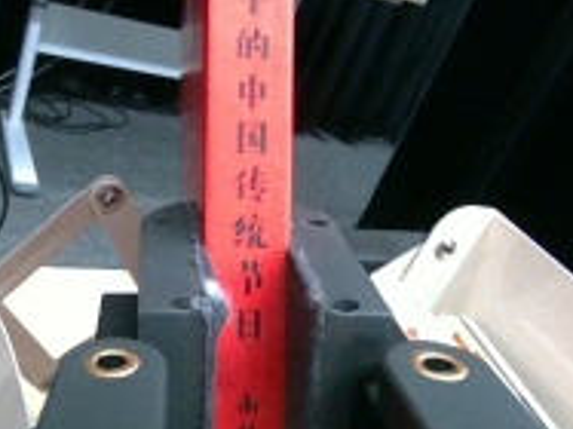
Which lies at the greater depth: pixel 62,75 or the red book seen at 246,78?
Pixel 62,75.
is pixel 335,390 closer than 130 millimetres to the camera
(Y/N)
Y.
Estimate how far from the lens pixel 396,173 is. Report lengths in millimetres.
Pixel 396,173 sits about 1804 millimetres away.
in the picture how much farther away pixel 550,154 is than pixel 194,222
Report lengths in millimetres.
Depth difference is 1650 millimetres.
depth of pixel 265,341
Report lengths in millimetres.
Depth: 93 millimetres.
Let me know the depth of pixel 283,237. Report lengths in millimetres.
Pixel 283,237 sits about 94 millimetres away.
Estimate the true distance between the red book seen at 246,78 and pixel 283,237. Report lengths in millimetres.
Roughly 23 millimetres.
